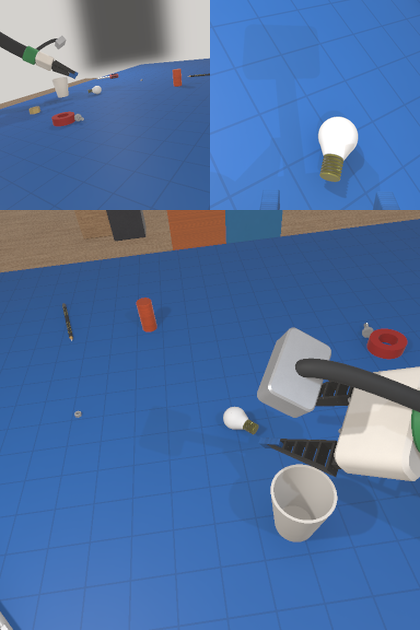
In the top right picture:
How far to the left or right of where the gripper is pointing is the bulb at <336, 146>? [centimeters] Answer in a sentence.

Taken left-right from the claw, the bulb at <336, 146> is located 1.6 cm right.

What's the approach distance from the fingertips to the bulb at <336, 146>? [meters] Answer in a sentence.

Along the gripper's pointing direction, the bulb at <336, 146> lies ahead of the fingertips by 0.078 m.

